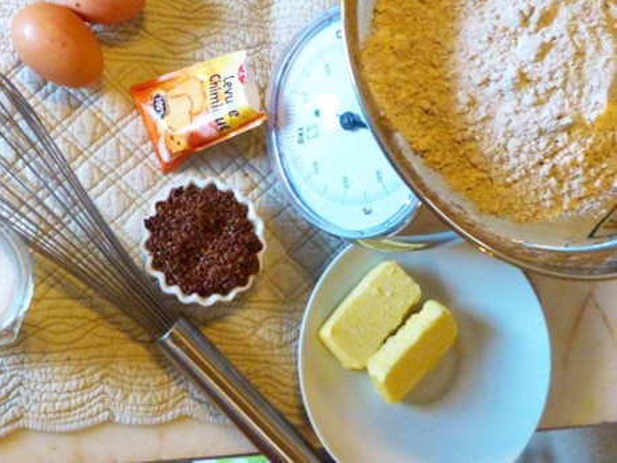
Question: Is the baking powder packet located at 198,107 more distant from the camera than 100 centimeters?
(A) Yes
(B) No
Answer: B

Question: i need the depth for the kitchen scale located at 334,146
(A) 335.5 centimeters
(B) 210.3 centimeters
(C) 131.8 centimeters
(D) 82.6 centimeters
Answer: D

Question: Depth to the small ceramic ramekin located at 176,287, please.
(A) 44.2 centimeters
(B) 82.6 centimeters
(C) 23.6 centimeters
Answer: B

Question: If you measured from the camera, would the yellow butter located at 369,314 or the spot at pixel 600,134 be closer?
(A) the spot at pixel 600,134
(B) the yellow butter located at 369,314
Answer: A

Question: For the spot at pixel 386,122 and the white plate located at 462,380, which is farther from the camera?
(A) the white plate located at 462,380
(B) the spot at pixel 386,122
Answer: A

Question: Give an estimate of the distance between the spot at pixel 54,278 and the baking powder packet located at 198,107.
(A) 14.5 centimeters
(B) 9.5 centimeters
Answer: A

